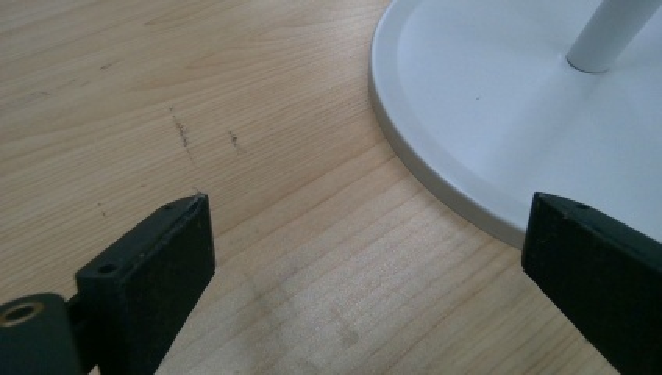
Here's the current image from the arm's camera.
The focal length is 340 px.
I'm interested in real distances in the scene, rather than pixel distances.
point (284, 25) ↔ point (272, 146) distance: 9 centimetres
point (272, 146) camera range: 16 centimetres
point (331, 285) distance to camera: 13 centimetres
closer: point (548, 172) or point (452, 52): point (548, 172)
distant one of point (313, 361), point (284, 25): point (284, 25)
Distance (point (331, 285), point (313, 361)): 3 centimetres
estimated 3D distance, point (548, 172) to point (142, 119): 19 centimetres
